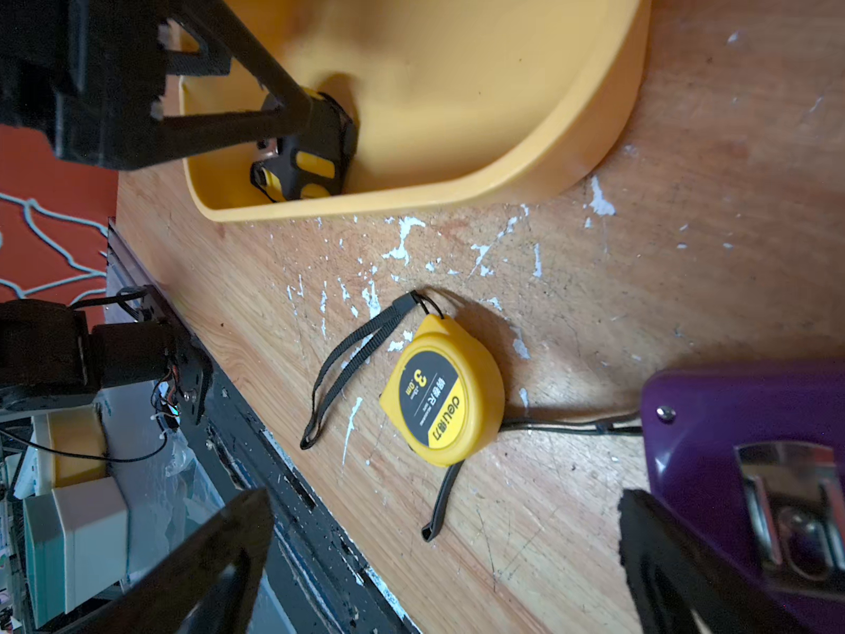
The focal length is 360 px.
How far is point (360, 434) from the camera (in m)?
0.23
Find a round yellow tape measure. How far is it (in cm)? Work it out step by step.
Position in the image: (441, 399)
Endpoints: (401, 357), (495, 437)
Size in the image = sqrt((495 - 401)**2 + (437 - 357)**2) = 123 px
Physical size ~ 5.5 cm
Depth = focal length * physical size / size in the image = 360 * 5.5 / 123 = 16.1 cm
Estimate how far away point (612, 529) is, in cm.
14.1
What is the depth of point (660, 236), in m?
0.13
